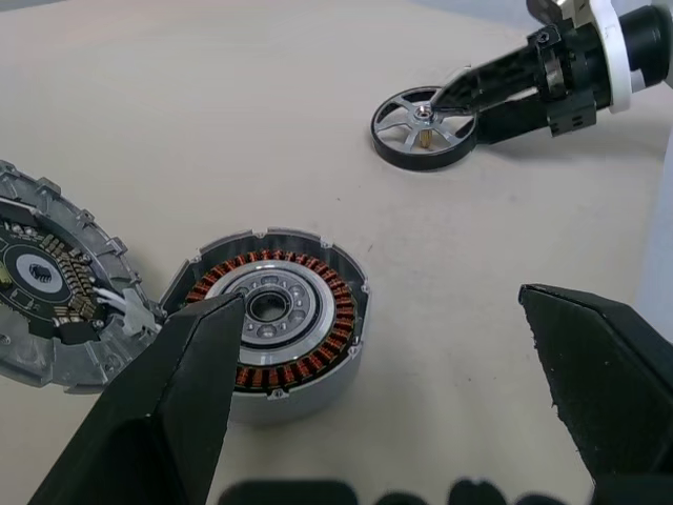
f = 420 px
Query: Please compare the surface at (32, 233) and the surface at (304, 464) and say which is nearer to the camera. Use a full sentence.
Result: Between the surface at (32, 233) and the surface at (304, 464), the lens is nearest to the surface at (32, 233).
